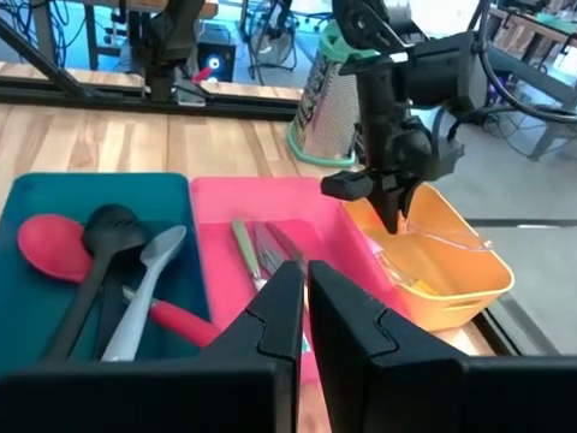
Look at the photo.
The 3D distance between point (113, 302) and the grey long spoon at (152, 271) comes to 1.7 in.
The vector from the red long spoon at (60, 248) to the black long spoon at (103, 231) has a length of 1.9 in.
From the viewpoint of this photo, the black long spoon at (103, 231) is 16.0 in away.
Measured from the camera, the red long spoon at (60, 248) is 15.7 in away.
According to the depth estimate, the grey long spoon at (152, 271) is 14.2 in from the camera.
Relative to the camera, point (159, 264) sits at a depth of 14.7 in.
